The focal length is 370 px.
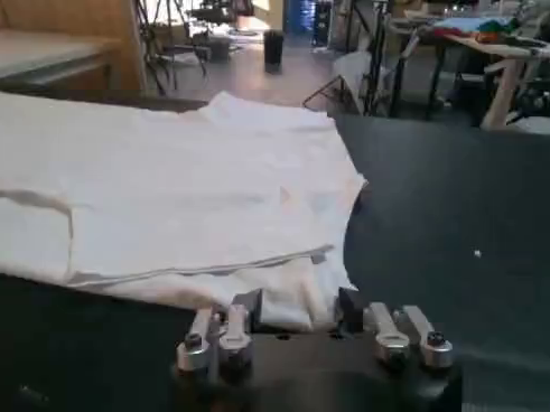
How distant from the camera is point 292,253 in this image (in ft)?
0.854

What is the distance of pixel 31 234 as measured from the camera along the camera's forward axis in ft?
0.922

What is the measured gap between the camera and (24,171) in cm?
36.7

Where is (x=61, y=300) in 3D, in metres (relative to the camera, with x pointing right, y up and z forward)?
(-0.140, -0.062, 0.240)

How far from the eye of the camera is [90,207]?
0.311 meters

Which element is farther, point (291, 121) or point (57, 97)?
point (57, 97)

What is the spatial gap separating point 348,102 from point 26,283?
3.704 meters

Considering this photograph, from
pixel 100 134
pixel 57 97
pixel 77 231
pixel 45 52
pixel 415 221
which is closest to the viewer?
pixel 77 231

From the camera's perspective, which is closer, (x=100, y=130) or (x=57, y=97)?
(x=100, y=130)

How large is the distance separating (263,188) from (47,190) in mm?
195

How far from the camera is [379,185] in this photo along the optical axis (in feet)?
1.254

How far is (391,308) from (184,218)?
0.580 feet

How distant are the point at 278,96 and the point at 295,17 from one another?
323.0cm

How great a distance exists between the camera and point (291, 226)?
293mm

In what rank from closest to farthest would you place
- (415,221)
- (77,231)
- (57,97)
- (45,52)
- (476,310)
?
(476,310), (77,231), (415,221), (57,97), (45,52)

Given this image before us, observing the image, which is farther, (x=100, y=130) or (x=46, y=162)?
(x=100, y=130)

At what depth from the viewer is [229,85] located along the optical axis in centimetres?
411.7

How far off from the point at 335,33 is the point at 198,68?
98.76 inches

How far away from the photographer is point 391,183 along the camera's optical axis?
38.8 cm

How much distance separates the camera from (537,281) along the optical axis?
0.261m

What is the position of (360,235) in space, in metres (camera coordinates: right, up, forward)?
(0.072, -0.025, 0.308)

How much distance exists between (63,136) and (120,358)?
13.72 inches

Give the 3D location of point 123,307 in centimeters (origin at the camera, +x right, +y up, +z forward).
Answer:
(-9.7, -6.5, 23.5)
